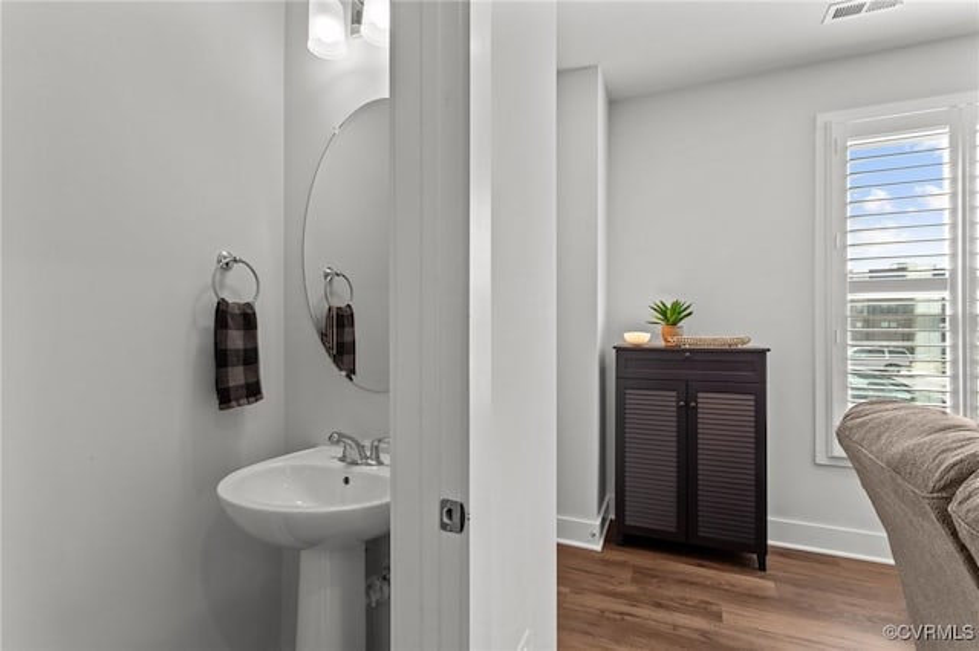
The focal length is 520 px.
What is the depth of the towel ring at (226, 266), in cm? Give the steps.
Opposite edges: (220, 251), (220, 297)
Real size ≈ 13.7 cm
Size in pixels = 297 - 251 = 46 px
Depth = focal length × real size / size in pixels = 520 × 13.7 / 46 = 154.9 cm
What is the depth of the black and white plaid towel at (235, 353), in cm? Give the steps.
Opposite edges: (225, 298), (233, 408)
Real size ≈ 31.6 cm
Size in pixels = √((233 - 225)² + (408 - 298)²) = 110 px
Depth = focal length × real size / size in pixels = 520 × 31.6 / 110 = 149.4 cm
